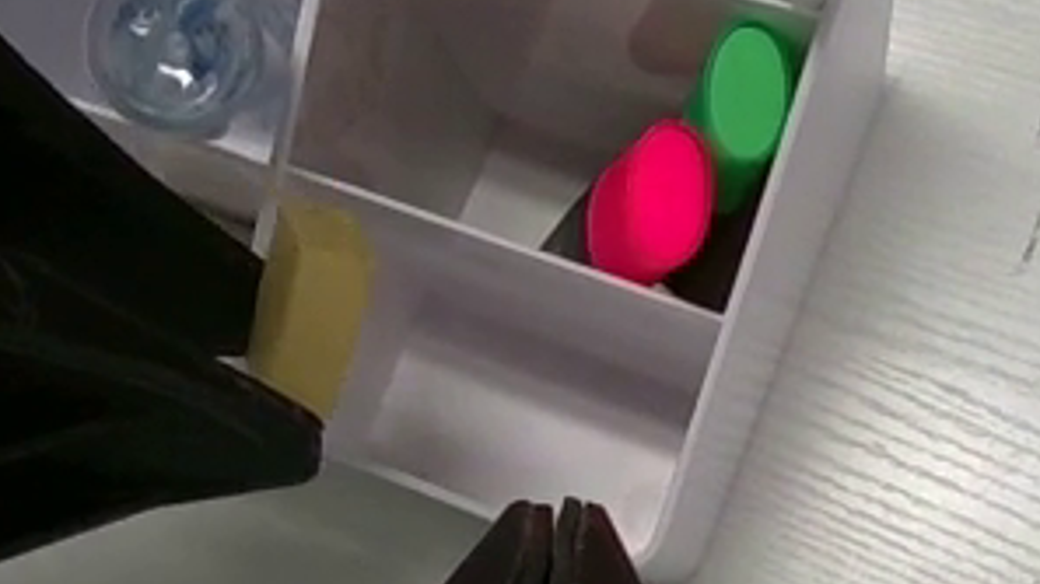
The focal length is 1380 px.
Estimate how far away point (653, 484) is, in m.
0.329
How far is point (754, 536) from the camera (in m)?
0.326
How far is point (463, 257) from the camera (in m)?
0.281
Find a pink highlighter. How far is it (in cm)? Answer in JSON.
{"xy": [639, 225], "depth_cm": 23.9}
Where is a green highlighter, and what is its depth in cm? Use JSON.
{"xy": [740, 103], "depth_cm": 23.7}
